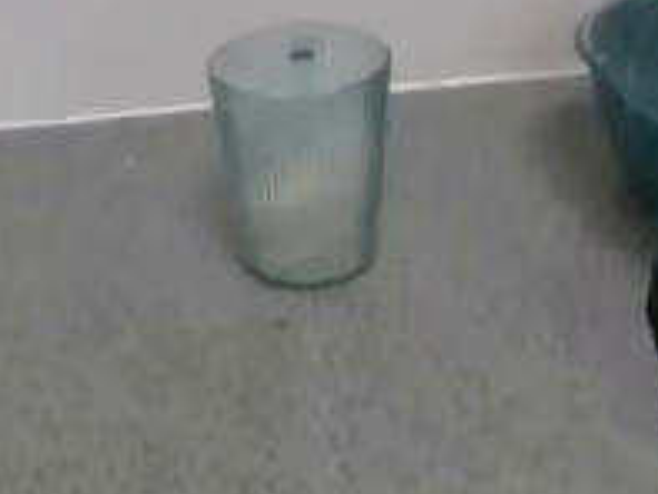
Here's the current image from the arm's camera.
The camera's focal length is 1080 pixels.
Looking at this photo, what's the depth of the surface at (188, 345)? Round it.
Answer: 50 centimetres
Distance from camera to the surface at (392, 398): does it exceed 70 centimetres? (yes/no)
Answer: no
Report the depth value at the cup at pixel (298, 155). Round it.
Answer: 49 centimetres
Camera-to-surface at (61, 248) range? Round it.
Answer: 58 centimetres
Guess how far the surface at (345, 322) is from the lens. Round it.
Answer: 52 centimetres
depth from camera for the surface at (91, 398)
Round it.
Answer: 47 centimetres
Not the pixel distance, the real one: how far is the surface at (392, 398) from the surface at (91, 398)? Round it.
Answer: 13 centimetres
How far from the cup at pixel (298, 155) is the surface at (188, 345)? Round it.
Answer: 10 centimetres
